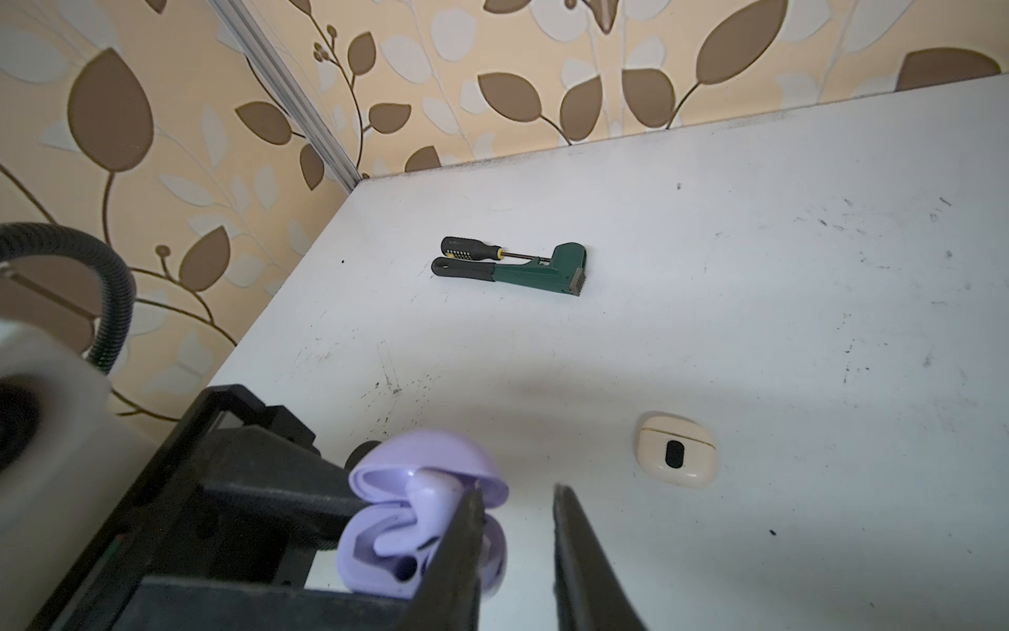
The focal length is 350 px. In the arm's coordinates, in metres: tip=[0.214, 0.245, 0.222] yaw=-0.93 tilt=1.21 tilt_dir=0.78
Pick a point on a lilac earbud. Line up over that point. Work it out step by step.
Lilac earbud: pixel (432, 487)
Going straight down, the gripper lands at: (614, 591)
Error right in the picture: about -0.024 m
Error up in the picture: about 0.007 m
Picture right, in the arm's axes = (cos(yaw), sin(yaw)) = (cos(-0.93), sin(-0.93)) = (0.598, -0.802)
Picture up, in the arm's axes = (-sin(yaw), cos(yaw)) = (0.802, 0.598)
Move = error right * picture right + error up * picture up = -0.024 * (0.598, -0.802) + 0.007 * (0.802, 0.598) = (-0.009, 0.023) m
Goal = tip + move = (0.214, 0.245) + (-0.009, 0.023) = (0.205, 0.268) m
Distance to move = sqrt((-0.009)^2 + 0.023^2) = 0.025 m
Already lined up (within 0.02 m)? 0.025 >= 0.02, so no
